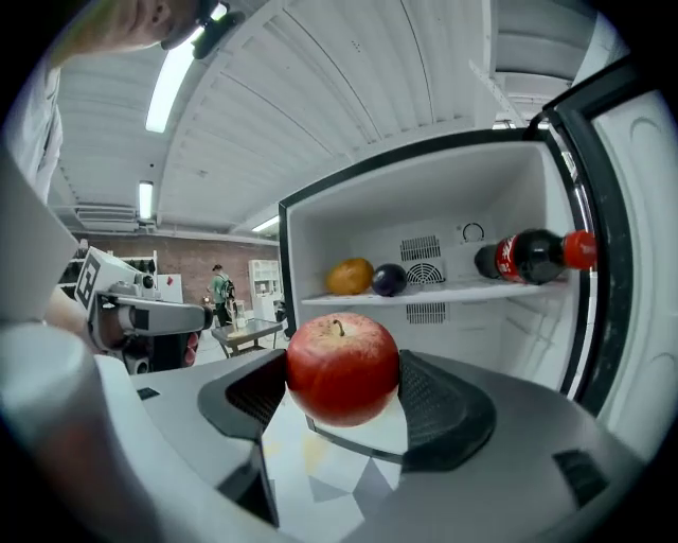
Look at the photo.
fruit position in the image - <343, 369>
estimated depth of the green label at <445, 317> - no green label visible
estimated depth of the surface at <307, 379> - 7.1 centimetres
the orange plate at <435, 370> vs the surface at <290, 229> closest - not in frame
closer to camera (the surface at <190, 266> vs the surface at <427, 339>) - the surface at <427, 339>
